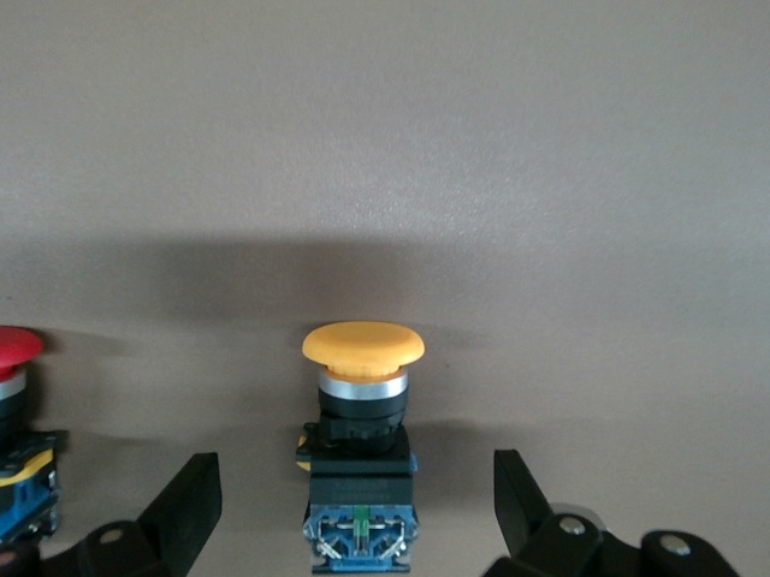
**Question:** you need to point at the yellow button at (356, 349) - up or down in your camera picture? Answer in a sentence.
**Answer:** Shift up.

